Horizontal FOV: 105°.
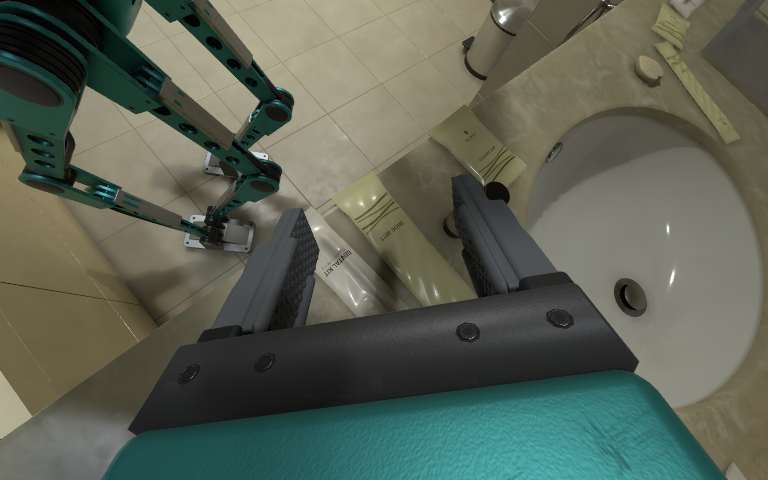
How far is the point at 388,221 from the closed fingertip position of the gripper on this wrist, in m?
0.15

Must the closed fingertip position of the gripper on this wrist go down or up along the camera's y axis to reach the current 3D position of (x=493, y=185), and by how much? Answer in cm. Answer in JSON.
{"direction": "up", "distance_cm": 3.3}

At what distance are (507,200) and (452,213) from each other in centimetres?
6.1

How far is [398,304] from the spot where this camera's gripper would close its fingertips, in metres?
0.15

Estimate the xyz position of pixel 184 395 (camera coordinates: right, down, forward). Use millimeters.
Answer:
(-41, 32, 61)

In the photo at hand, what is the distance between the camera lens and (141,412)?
0.198 feet

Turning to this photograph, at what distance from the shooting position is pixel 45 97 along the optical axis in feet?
1.16

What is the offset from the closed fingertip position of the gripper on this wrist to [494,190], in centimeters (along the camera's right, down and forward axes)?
(9.4, -2.9, 9.6)

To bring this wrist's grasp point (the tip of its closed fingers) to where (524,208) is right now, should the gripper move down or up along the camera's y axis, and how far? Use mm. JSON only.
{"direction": "up", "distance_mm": 25}

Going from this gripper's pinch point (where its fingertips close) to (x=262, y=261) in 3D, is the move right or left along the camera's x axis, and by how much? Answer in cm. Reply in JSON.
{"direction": "left", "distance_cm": 4.4}

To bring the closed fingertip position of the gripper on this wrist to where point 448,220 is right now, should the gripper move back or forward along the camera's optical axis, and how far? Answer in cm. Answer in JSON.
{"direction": "forward", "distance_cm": 15.3}

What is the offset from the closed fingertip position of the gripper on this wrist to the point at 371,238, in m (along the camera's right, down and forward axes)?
(-0.011, 0.011, 0.144)

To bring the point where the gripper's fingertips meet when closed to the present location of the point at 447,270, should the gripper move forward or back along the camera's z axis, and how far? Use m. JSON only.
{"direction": "forward", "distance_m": 0.149}

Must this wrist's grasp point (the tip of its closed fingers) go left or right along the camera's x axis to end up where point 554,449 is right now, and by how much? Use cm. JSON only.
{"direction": "right", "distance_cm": 2.5}

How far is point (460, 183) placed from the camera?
13.4cm

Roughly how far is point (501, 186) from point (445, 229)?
0.08 meters

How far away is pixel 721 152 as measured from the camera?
18.99 inches

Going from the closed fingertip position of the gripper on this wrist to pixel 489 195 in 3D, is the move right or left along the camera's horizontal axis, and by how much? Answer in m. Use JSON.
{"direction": "right", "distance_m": 0.089}

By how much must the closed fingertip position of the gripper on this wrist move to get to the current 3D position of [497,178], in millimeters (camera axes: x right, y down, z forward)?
(136, -61, 201)
